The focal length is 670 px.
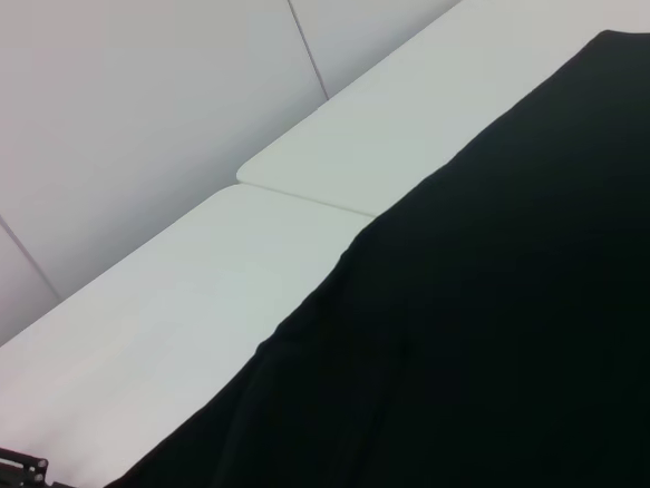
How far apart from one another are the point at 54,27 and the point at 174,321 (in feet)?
1.00

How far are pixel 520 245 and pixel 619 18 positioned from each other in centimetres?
36.5

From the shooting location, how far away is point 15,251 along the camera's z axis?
665 mm

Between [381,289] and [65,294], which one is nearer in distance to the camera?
[381,289]

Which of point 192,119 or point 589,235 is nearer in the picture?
point 589,235

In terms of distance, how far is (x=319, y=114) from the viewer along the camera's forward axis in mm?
786

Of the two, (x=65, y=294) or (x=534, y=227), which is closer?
(x=534, y=227)

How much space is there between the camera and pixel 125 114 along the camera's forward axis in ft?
2.28

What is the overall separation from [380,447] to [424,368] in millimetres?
57

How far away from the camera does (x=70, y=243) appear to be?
0.70m

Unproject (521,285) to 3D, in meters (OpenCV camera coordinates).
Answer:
(0.122, 0.026, 0.421)

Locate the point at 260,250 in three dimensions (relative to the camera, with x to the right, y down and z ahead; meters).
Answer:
(-0.056, 0.005, 0.582)

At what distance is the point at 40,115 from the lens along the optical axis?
645mm

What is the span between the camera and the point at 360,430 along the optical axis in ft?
1.23

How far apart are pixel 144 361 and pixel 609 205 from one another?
34.9cm

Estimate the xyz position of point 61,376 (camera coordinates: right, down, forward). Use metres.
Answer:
(-0.209, 0.105, 0.540)

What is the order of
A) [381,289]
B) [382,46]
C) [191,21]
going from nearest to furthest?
[381,289]
[191,21]
[382,46]

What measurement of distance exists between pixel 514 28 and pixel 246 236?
0.40 meters

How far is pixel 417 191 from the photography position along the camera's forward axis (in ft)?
1.83

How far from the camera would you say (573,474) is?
30.7cm

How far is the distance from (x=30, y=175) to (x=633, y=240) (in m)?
0.53

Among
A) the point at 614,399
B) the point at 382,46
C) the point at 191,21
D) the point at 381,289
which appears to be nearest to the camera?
the point at 614,399

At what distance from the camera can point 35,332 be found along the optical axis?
0.61 meters
